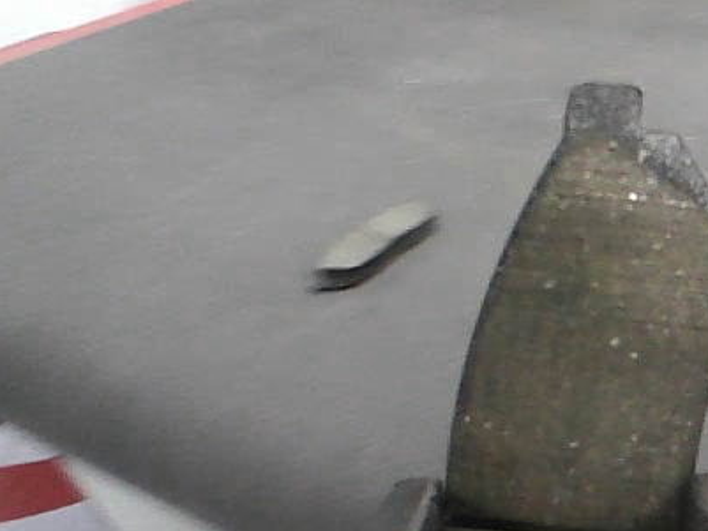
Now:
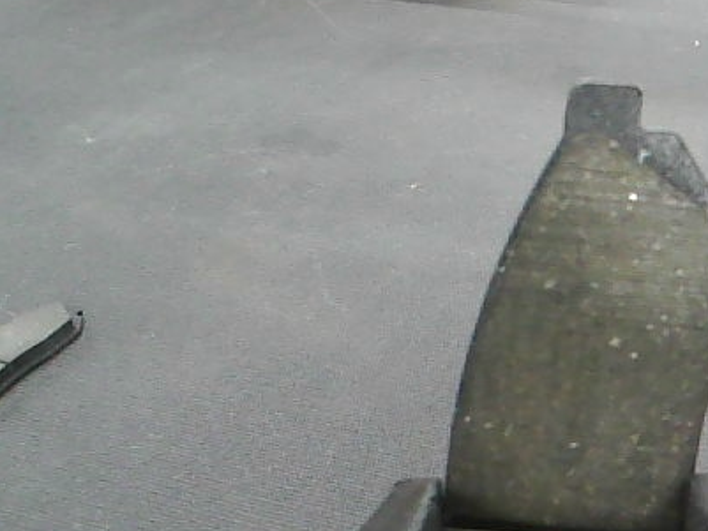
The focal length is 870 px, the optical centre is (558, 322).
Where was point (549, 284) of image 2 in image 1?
moved
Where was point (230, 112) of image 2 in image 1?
[521, 67]
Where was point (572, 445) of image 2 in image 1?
moved
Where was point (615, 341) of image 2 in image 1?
moved
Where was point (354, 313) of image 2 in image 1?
hidden
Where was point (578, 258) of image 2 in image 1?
moved
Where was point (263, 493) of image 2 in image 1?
hidden
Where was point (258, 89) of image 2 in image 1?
[542, 49]
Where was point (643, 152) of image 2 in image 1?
moved
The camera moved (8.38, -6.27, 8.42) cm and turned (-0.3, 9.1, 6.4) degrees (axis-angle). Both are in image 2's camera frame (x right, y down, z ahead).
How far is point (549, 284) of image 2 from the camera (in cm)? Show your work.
Same point in image 1: it moved, so can't triangulate
Depth ≈ 11.4 cm
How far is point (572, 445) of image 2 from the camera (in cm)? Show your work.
Same point in image 1: it moved, so can't triangulate
Depth ≈ 11.4 cm
